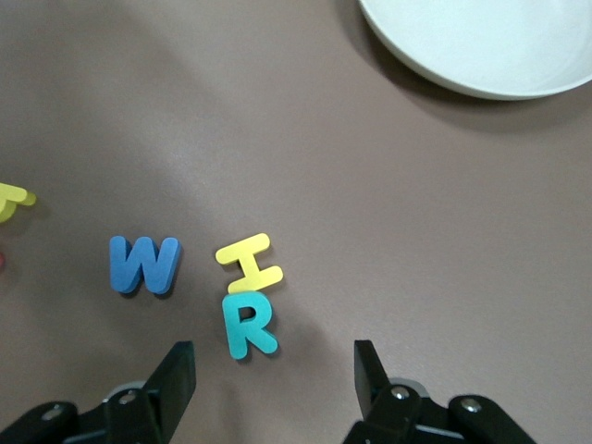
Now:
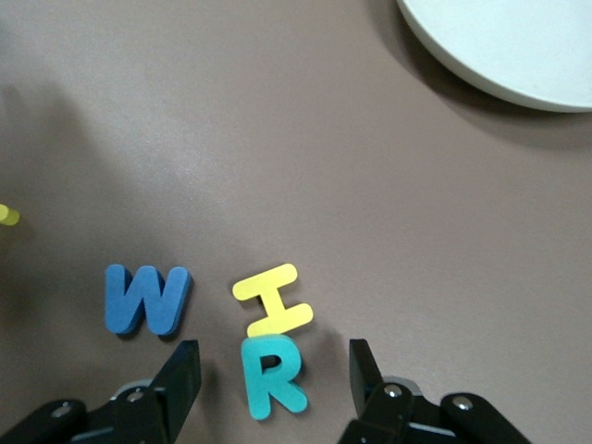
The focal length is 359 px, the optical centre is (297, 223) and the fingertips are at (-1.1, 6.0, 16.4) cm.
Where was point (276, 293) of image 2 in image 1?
[252, 258]
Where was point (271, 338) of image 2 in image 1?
[247, 294]
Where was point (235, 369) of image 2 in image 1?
[217, 318]
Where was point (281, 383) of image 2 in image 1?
[256, 329]
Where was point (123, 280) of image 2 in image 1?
[124, 249]
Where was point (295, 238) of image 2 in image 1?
[269, 212]
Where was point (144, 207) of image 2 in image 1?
[141, 189]
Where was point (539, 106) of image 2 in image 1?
[483, 96]
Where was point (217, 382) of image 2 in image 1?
[203, 330]
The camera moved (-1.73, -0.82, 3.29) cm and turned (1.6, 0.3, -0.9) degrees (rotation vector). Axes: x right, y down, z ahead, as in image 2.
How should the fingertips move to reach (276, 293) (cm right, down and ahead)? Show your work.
Match in image 1: (252, 258)
Lens distortion: small
Corrected for the turn = (252, 258) rotated by (-1.6, -0.3, 0.9) degrees = (249, 267)
Parallax in x = 249 − 276 = -27 px
Pixels from centre = 249 − 297 = -48 px
Depth = (focal length × move right − pixels from centre × move ahead) ÷ parallax = (359 × (-1.73) − (-48) × 3.29) ÷ (-27) = (-621.07 − (-157.92)) ÷ (-27) = -463.15 ÷ (-27) = 17.2 cm
Right of the camera = (x − centre x) × depth ÷ focal length = (276 − 297) × 17.2 ÷ 359 = -1.0 cm
Down from the camera = (y − centre y) × depth ÷ focal length = (293 − 223) × 17.2 ÷ 359 = 3.4 cm
From the fingertips = (right, down, depth) − fingertips = (-1.0, 3.4, 17.2) − (-1.1, 6.0, 16.4) = (0.1, -2.6, 0.8) cm
Would closing now pinch that exact spot? no
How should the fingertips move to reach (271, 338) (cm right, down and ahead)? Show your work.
Match in image 1: (247, 294)
Lens distortion: small
Corrected for the turn = (247, 294) rotated by (-1.6, -0.3, 0.9) degrees = (244, 304)
Parallax in y = 304 − 338 = -34 px
Pixels from centre = 304 − 223 = 81 px
Depth = (focal length × move down − pixels from centre × move ahead) ÷ parallax = (359 × (-0.82) − 81 × 3.29) ÷ (-34) = (-294.38 − 266.49) ÷ (-34) = -560.87 ÷ (-34) = 16.5 cm
Right of the camera = (x − centre x) × depth ÷ focal length = (271 − 297) × 16.5 ÷ 359 = -1.2 cm
Down from the camera = (y − centre y) × depth ÷ focal length = (338 − 223) × 16.5 ÷ 359 = 5.3 cm
From the fingertips = (right, down, depth) − fingertips = (-1.2, 5.3, 16.5) − (-1.1, 6.0, 16.4) = (-0.1, -0.7, 0.1) cm
Would closing now pinch that exact spot? yes
